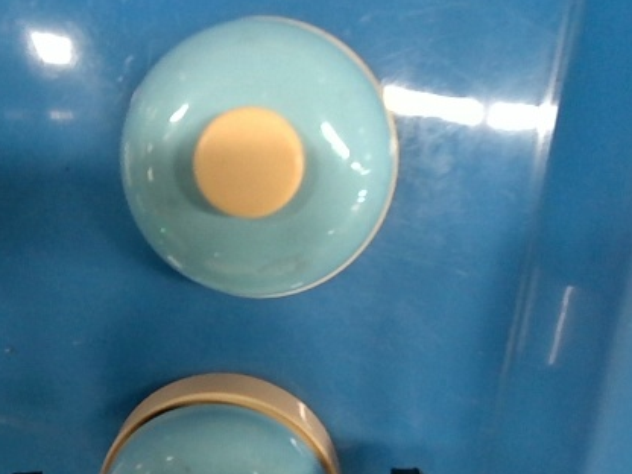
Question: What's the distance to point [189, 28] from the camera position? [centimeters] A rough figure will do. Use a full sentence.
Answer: The range from the camera to point [189, 28] is 14 cm.

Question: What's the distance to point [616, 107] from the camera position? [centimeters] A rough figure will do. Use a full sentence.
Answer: The range from the camera to point [616, 107] is 13 cm.

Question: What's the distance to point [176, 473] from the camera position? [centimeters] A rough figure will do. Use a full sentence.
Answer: The range from the camera to point [176, 473] is 12 cm.

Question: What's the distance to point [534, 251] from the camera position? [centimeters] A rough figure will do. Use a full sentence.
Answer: The range from the camera to point [534, 251] is 15 cm.

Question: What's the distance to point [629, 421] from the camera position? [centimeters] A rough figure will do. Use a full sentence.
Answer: The range from the camera to point [629, 421] is 13 cm.

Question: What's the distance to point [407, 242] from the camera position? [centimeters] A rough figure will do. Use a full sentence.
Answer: The range from the camera to point [407, 242] is 15 cm.

